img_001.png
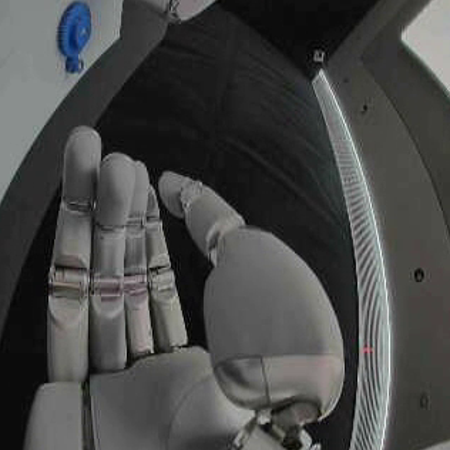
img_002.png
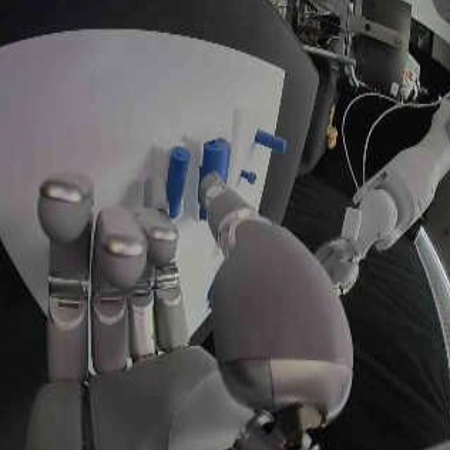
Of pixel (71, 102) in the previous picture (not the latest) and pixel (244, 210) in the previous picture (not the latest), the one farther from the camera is pixel (244, 210) in the previous picture (not the latest).
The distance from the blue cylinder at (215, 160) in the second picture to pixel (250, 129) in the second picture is 0.117 m.
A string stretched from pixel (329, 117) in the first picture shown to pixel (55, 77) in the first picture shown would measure 2.908 m.
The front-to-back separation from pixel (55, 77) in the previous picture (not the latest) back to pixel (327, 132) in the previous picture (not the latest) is 2.075 m.
